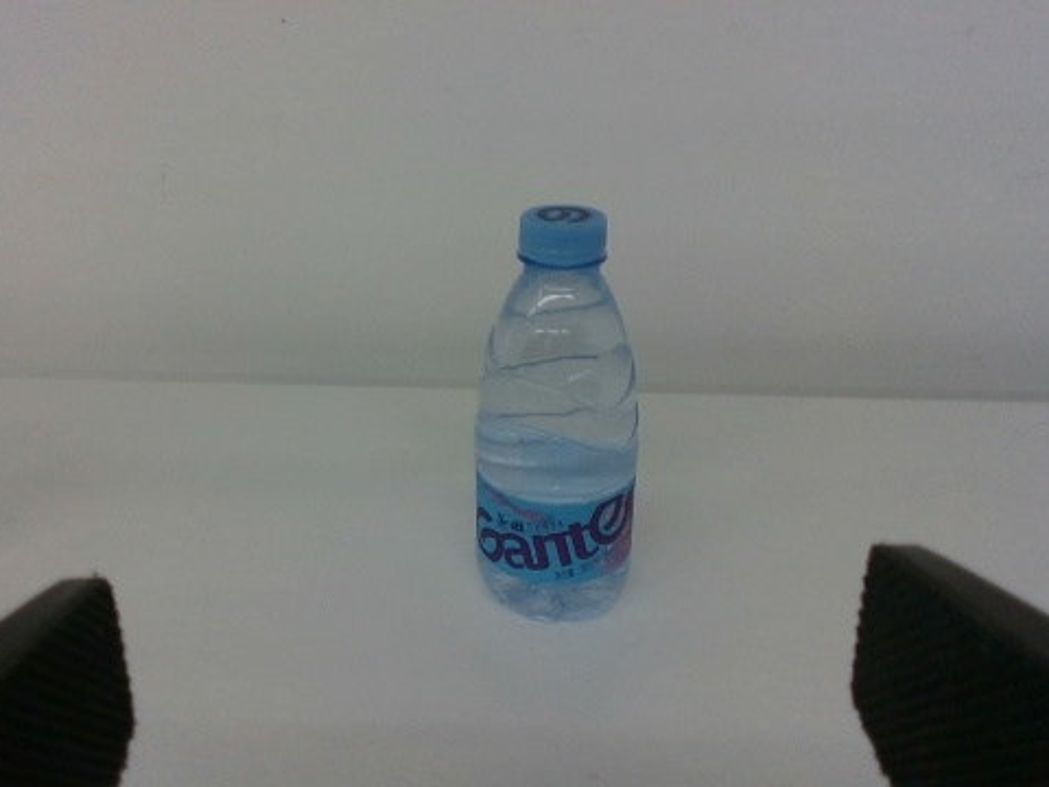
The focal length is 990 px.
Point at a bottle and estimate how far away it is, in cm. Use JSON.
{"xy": [556, 418], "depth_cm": 34.9}
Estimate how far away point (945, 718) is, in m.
0.096
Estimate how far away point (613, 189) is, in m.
0.597
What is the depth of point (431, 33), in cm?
56.8
